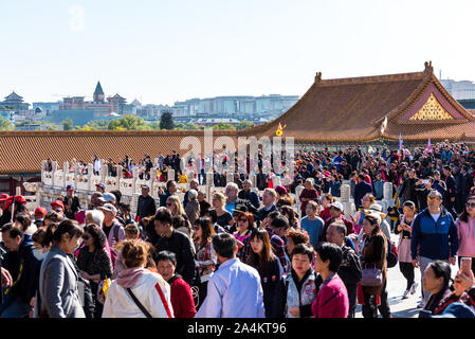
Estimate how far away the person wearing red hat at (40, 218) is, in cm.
934.4
